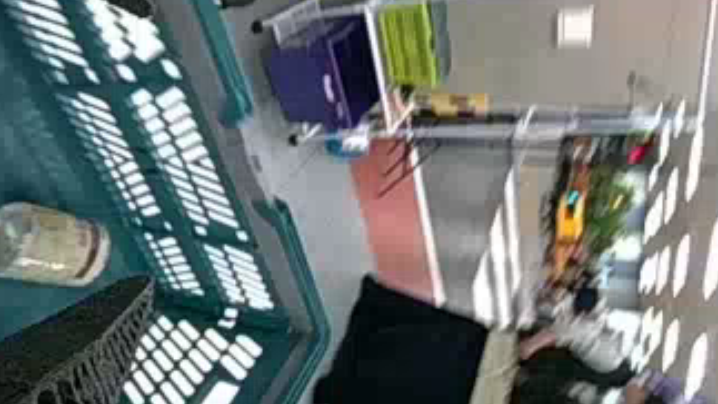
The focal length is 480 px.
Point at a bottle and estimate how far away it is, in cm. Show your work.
Location: (32, 243)
Endpoints: (21, 280), (34, 204)
Apparent span = √((34 − 21)² + (280 − 204)²) = 77 px
Actual span ≈ 6.3 cm
Depth = focal length × actual span / apparent span = 480 × 6.3 / 77 = 39.3 cm
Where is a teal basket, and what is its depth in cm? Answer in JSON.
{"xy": [103, 96], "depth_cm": 43.7}
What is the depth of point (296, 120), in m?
2.07
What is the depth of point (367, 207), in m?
3.04
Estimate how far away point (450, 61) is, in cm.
208.7
